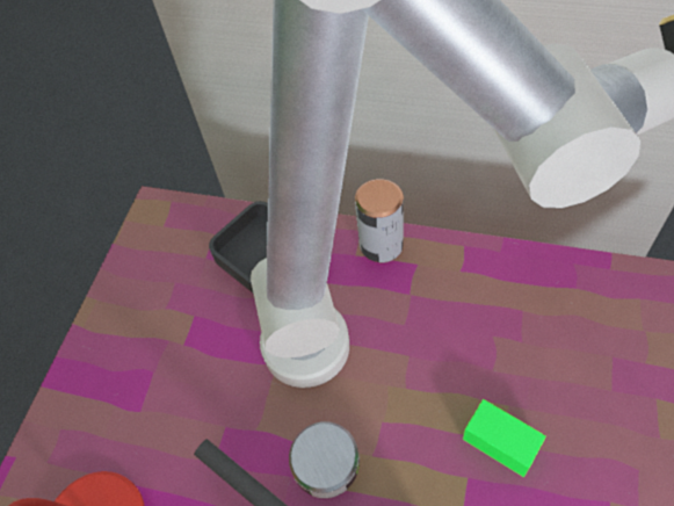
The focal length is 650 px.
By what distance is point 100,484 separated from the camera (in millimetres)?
816

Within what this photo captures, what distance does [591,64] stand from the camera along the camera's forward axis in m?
0.970

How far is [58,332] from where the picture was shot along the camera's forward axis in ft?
5.584

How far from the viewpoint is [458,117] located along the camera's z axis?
3.688ft

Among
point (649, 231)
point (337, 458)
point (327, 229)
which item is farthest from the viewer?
point (649, 231)

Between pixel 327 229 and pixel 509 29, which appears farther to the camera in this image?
pixel 327 229

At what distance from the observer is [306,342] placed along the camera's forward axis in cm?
79.2

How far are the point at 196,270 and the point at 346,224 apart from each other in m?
0.240

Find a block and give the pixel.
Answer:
[504,438]

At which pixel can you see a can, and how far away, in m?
(379,219), 0.883 m

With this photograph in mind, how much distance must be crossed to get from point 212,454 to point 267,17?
0.677 m

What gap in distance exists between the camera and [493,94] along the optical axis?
1.559 feet

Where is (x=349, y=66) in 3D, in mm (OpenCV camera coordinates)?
(10, -139, 488)

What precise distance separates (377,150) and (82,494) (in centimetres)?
76.1

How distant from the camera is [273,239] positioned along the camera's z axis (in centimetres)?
66.9

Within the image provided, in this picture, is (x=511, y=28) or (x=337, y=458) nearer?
(x=511, y=28)

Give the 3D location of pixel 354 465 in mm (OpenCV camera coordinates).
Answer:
(21, 254, 785)

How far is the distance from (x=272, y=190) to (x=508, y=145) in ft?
0.722

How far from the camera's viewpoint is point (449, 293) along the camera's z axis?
0.940 meters
